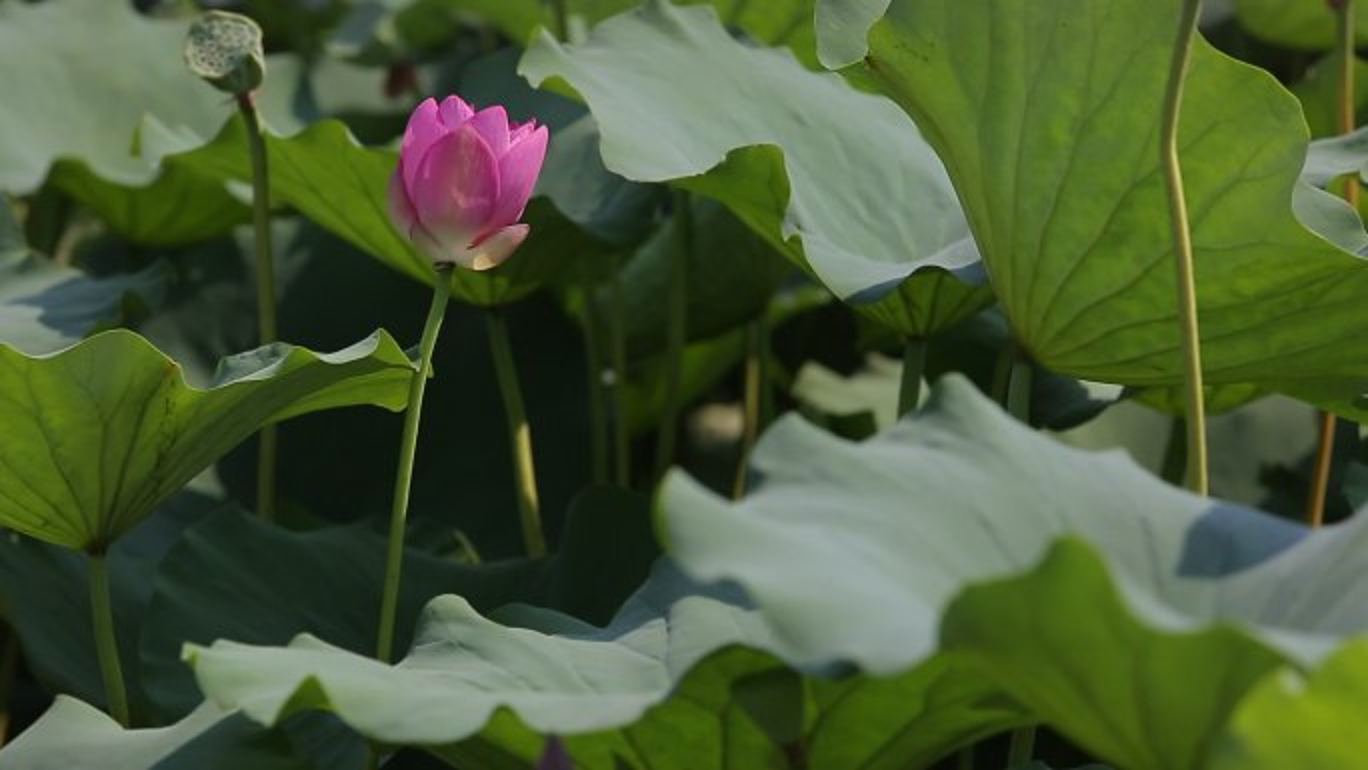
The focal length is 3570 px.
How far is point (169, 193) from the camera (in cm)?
358.7
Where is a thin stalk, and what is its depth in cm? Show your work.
Position in the image: (263, 299)
Endpoints: (251, 95), (271, 515)
Span in pixels = sqrt((271 - 251)^2 + (515 - 95)^2) = 420 px
Actual span: about 36.7 cm
Depth = focal length * actual span / span in pixels = 3570 * 36.7 / 420 = 312.0 cm
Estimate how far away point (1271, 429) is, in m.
3.493
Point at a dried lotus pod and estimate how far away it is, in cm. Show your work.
Position in the image: (227, 51)
Endpoints: (197, 19), (257, 87)
Span in pixels = sqrt((257 - 197)^2 + (87 - 19)^2) = 91 px
Actual span: about 7.4 cm
Depth = focal length * actual span / span in pixels = 3570 * 7.4 / 91 = 290.3 cm
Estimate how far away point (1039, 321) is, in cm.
271.8
